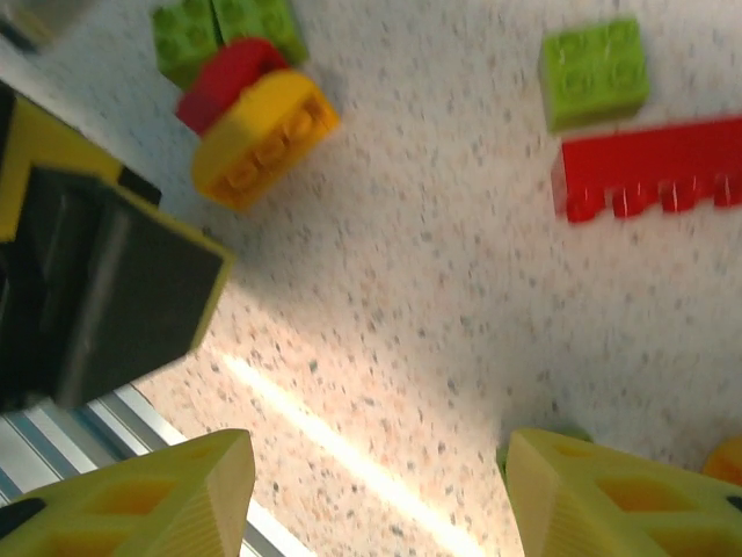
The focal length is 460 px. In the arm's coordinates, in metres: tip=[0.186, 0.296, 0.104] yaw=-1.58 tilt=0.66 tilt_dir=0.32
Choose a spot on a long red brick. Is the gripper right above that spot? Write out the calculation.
Long red brick: at (655, 181)
Going straight down, the gripper lands at: (435, 405)
Error right in the picture ~ 0.075 m
Error up in the picture ~ 0.072 m
Picture right, in the arm's axes = (cos(yaw), sin(yaw)) = (cos(-1.58), sin(-1.58)) = (-0.009, -1.000)
Picture up, in the arm's axes = (-sin(yaw), cos(yaw)) = (1.000, -0.009)
Move = error right * picture right + error up * picture up = 0.075 * (-0.009, -1.000) + 0.072 * (1.000, -0.009) = (0.071, -0.076) m
Goal = tip + move = (0.186, 0.296) + (0.071, -0.076) = (0.257, 0.220) m
Distance to move = sqrt(0.071**2 + (-0.076)**2) = 0.104 m
Lined up (within 0.02 m)? 0.104 >= 0.02, so no
